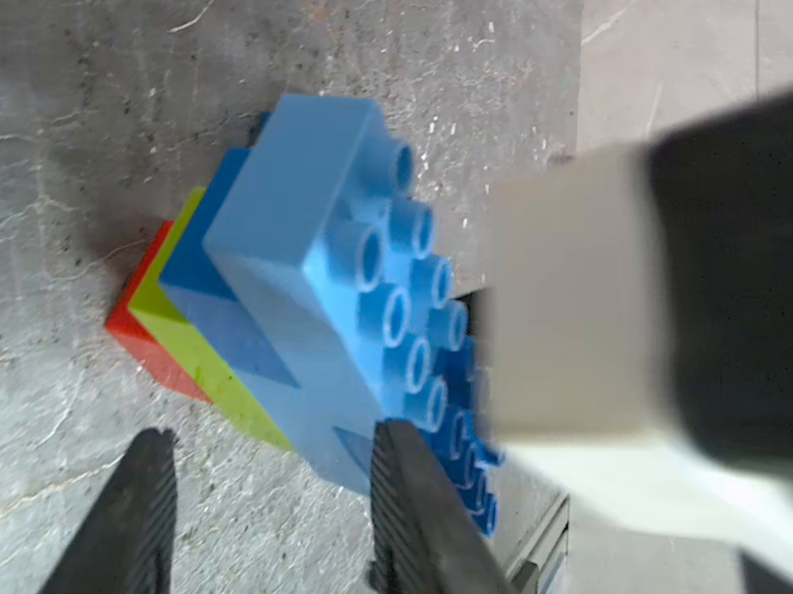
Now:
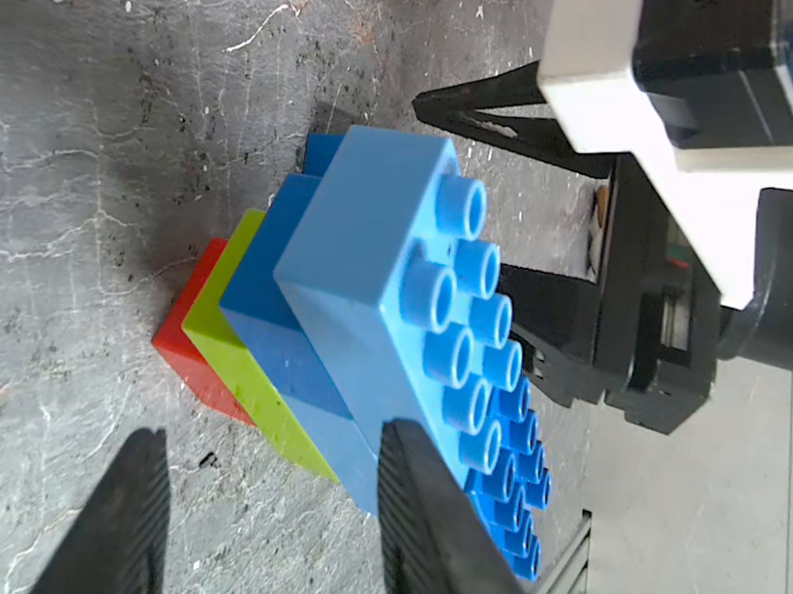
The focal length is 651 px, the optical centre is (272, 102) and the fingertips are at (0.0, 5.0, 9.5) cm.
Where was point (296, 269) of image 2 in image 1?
[226, 238]
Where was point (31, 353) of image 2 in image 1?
out of view
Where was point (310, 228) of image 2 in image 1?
[240, 198]
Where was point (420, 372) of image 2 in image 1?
[355, 333]
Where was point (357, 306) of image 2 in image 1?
[285, 269]
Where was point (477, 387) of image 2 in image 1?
[415, 346]
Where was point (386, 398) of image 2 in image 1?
[327, 362]
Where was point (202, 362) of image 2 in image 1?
[155, 343]
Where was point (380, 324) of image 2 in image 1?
[308, 286]
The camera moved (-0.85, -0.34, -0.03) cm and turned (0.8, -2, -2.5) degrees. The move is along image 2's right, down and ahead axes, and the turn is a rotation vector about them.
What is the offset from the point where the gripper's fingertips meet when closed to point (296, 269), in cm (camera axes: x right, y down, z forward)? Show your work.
Same point in image 1: (226, 238)
Lens distortion: small
With the camera's turn undone = (226, 238) rotated by (-0.8, 2, 2.5) degrees = (243, 246)
Parallax in x = 243 - 296 = -53 px
Pixels from centre = 243 - 272 = -29 px
Depth = (focal length × move right - pixels from centre × move ahead) / parallax = (651 × (-0.85) - (-29) × (-0.03)) / (-53) = (-553.35 - 0.87) / (-53) = -554.22 / (-53) = 10.5 cm
Right of the camera ≈ 0.4 cm
Down from the camera ≈ 2.5 cm
Offset = (right, down, depth) - fingertips = (0.4, 2.5, 10.5) - (0.0, 5.0, 9.5) = (0.4, -2.5, 1.0) cm
Would closing now pinch that exact spot? no
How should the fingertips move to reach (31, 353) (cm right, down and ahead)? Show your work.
Same point in image 1: out of view, so can't triangulate
Depth by eye ≈ 13.5 cm
Right of the camera ≈ -5.0 cm
Down from the camera ≈ 4.9 cm
Offset = (right, down, depth) - fingertips = (-5.0, 4.9, 13.5) - (0.0, 5.0, 9.5) = (-5.0, -0.1, 4.0) cm
Would closing now pinch that exact spot? no
